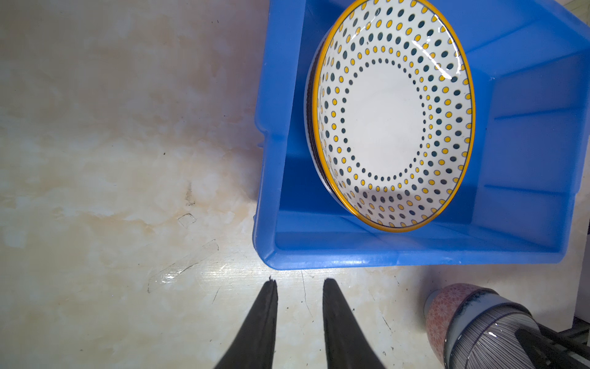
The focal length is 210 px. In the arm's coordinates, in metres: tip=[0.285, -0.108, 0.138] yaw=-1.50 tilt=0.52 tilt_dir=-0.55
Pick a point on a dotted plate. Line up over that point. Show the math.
Dotted plate: pixel (392, 97)
Going straight down, the gripper lands at: (278, 263)
Offset right in the image ~ 0.140 m
Offset up in the image ~ 0.122 m
Image right, in the arm's axes = (cos(yaw), sin(yaw)) = (cos(-1.50), sin(-1.50)) = (0.071, -0.997)
Image up, in the arm's axes = (-sin(yaw), cos(yaw)) = (0.997, 0.071)
Move = offset right * image right + offset up * image up = 0.140 * (0.071, -0.997) + 0.122 * (0.997, 0.071) = (0.132, -0.131) m
Goal = tip + move = (0.285, -0.108) + (0.132, -0.131) = (0.417, -0.239) m
Length of the move = sqrt(0.132**2 + (-0.131)**2) = 0.186 m
Lined up before the move (within 0.02 m)? 0.186 >= 0.02, so no
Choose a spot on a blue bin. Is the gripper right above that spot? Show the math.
Blue bin: pixel (505, 222)
Going straight down, the gripper lands at: (278, 263)
Offset right in the image ~ 0.339 m
Offset up in the image ~ -0.019 m, ignoring height (the point only appears above the landing spot because of the viewpoint)
Image right, in the arm's axes = (cos(yaw), sin(yaw)) = (cos(-1.50), sin(-1.50)) = (0.071, -0.997)
Image up, in the arm's axes = (-sin(yaw), cos(yaw)) = (0.997, 0.071)
Move = offset right * image right + offset up * image up = 0.339 * (0.071, -0.997) + (-0.019) * (0.997, 0.071) = (0.005, -0.339) m
Goal = tip + move = (0.285, -0.108) + (0.005, -0.339) = (0.290, -0.447) m
Length of the move = sqrt(0.005**2 + (-0.339)**2) = 0.339 m
Lined up (within 0.02 m)? 0.339 >= 0.02, so no
